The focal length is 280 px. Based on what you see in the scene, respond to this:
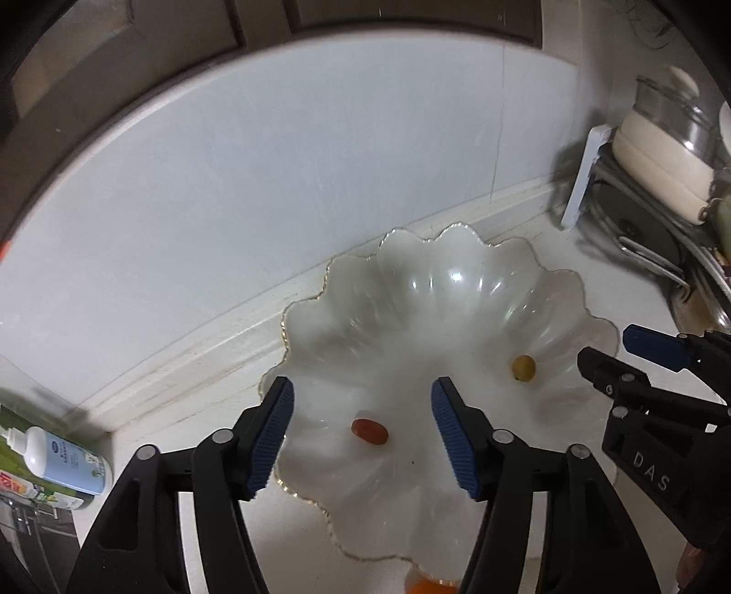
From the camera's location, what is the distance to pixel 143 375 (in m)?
0.229

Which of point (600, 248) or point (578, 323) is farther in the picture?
point (600, 248)

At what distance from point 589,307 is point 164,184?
42.7cm

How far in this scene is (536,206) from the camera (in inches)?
13.23

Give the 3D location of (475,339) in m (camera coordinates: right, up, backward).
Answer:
(0.107, -0.028, -0.253)

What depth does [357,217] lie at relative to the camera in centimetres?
23.9

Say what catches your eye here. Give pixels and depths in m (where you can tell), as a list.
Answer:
- red oval fruit (369,431): 0.205 m
- white bottle (63,459)
- orange fruit (429,586)
- scalloped clear glass bowl (457,226)
- yellow-green round fruit (523,368): 0.212 m

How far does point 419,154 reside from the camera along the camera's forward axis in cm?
21.7

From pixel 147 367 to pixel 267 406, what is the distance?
242 millimetres

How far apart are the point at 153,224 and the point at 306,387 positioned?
6.70 inches

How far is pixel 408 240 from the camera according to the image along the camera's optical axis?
0.256 meters

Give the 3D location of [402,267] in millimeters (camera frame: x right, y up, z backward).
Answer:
(37, 40, -261)

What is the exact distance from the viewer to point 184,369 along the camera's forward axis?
0.244m

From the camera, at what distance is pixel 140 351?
0.214m

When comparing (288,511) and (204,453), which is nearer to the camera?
(204,453)

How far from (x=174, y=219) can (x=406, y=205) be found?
7.98 inches

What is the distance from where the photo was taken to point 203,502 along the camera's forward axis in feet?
0.145

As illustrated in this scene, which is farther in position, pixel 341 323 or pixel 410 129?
pixel 341 323
